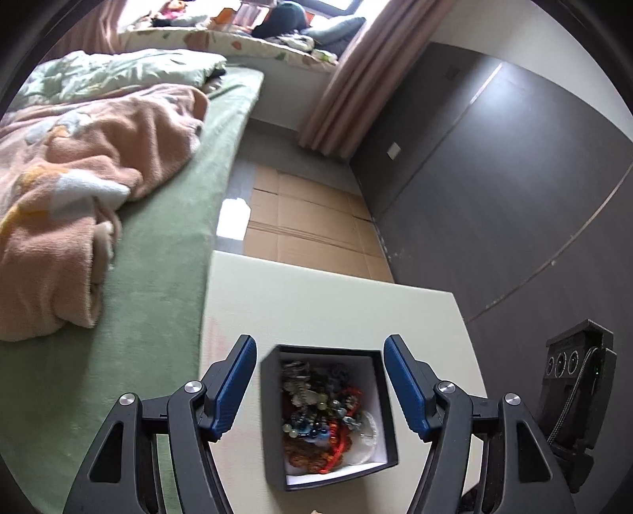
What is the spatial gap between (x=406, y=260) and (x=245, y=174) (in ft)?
2.92

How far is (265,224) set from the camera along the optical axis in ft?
3.21

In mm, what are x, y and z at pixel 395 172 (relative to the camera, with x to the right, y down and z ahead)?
(427, -565, 1210)

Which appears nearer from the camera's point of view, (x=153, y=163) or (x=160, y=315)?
(x=160, y=315)

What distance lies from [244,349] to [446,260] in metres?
0.93

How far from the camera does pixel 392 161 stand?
1242mm

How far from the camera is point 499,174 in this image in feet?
2.10

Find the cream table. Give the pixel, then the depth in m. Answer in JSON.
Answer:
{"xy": [332, 308], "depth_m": 0.300}

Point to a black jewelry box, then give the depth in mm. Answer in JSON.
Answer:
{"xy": [277, 434], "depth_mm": 146}

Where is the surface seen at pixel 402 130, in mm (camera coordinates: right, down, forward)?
(488, -841, 1177)

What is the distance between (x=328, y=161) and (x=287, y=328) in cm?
159.9

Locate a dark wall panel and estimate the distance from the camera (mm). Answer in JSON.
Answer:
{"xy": [494, 189], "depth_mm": 664}

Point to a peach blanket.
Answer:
(79, 166)

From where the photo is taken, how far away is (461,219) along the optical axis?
31.70 inches

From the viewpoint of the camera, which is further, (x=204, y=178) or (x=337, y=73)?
(x=337, y=73)

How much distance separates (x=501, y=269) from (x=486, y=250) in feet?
0.30

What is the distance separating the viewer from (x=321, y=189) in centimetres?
132.9

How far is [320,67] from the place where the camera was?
110.4 centimetres

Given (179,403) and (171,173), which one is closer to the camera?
(179,403)

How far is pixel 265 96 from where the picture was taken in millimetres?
1231

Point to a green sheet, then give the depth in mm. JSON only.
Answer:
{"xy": [158, 253], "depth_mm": 231}

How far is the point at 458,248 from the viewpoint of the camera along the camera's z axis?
805 millimetres
